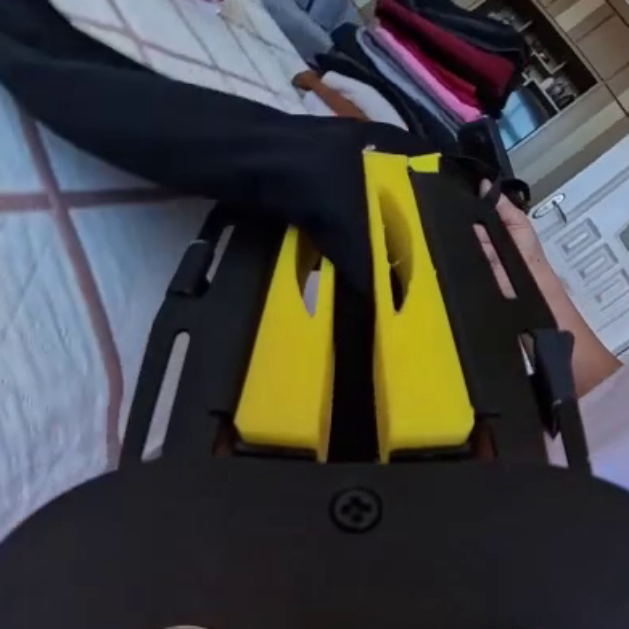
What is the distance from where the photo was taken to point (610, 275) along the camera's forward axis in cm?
204.2

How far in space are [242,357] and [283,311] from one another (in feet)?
0.040

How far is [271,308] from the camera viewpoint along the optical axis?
3.36 inches

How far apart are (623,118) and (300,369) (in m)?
4.306

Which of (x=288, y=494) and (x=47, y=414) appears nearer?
(x=288, y=494)

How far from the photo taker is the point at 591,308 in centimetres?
210.5

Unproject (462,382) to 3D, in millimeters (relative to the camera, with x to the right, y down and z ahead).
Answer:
(24, 12, 74)

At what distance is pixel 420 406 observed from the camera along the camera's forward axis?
7.2 cm

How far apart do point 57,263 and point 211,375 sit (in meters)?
0.197

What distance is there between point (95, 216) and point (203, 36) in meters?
0.483

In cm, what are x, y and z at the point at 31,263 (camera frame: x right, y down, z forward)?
(-14.9, -1.8, 21.3)

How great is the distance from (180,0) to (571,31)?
3.975 meters

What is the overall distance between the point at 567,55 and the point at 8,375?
4.337m

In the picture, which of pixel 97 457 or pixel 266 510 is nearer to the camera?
pixel 266 510

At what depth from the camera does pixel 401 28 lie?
2.411 ft

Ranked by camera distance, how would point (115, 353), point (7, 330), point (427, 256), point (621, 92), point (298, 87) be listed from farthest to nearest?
point (621, 92)
point (298, 87)
point (115, 353)
point (7, 330)
point (427, 256)

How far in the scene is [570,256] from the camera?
2113 mm

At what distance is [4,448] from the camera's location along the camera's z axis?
0.606 ft

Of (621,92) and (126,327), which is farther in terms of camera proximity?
(621,92)

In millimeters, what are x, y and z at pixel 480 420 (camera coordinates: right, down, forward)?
(26, 18, 71)

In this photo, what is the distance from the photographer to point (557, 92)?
3214mm

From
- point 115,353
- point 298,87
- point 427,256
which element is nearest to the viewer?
point 427,256

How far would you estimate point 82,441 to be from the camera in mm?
226
